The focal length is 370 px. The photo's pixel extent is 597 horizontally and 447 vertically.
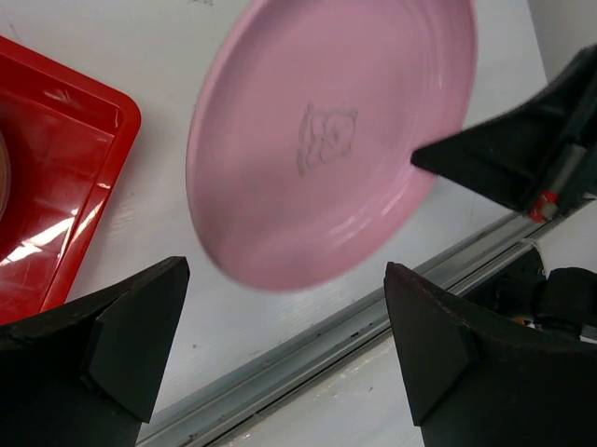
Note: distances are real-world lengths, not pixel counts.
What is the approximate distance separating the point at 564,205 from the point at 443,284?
339 mm

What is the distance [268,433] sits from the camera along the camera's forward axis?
0.405 m

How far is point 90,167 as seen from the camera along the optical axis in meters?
0.336

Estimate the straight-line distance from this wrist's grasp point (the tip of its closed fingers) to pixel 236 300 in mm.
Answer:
263

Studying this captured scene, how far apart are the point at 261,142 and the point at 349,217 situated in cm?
10.3

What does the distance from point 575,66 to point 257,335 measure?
356mm

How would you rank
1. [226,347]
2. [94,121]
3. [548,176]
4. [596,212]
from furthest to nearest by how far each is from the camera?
[596,212] > [226,347] > [94,121] > [548,176]

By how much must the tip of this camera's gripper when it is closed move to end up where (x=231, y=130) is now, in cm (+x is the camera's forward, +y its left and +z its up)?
(1.2, 2.3, 5.9)

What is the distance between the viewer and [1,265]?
12.14 inches

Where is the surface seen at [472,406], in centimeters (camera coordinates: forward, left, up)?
(7.3, -3.5, -3.6)

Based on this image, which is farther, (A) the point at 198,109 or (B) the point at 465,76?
(B) the point at 465,76

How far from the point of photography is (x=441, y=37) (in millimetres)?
209

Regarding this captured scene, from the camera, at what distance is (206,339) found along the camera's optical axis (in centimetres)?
38.4

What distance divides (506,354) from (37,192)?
0.374 m

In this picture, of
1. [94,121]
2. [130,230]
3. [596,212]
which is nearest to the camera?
[94,121]

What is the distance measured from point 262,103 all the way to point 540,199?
0.578ft

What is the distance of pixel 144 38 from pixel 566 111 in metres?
0.365

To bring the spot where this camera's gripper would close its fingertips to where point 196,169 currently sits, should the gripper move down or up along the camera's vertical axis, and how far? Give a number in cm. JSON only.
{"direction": "up", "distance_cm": 4.1}

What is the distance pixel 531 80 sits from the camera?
24.10 inches

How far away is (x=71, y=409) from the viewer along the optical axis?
7.7cm

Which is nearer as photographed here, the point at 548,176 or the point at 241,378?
the point at 548,176

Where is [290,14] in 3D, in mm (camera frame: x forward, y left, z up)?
(150, 3, 88)

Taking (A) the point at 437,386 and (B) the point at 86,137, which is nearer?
(A) the point at 437,386

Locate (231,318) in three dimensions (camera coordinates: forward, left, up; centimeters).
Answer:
(39.6, 7.2, -9.8)

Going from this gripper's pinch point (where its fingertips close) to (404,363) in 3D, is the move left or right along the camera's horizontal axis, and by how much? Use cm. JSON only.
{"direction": "right", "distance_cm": 4.1}

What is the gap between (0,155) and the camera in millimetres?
275

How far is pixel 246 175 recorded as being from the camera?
0.183 meters
